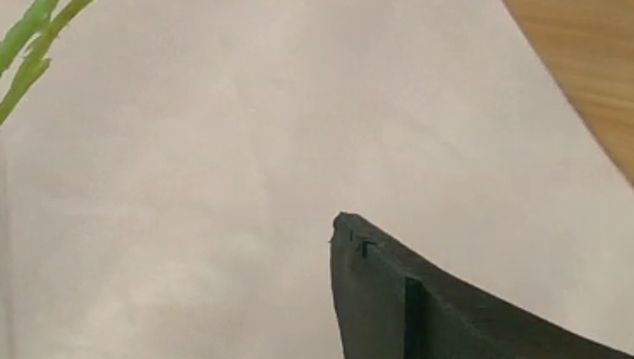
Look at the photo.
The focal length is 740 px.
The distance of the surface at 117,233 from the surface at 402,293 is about twenty-seven centimetres.
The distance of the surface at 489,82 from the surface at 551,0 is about five centimetres.
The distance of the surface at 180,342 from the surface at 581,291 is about sixteen centimetres.
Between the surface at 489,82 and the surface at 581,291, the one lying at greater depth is the surface at 489,82.
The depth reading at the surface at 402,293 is eleven centimetres.
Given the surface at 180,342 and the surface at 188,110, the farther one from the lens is the surface at 188,110.
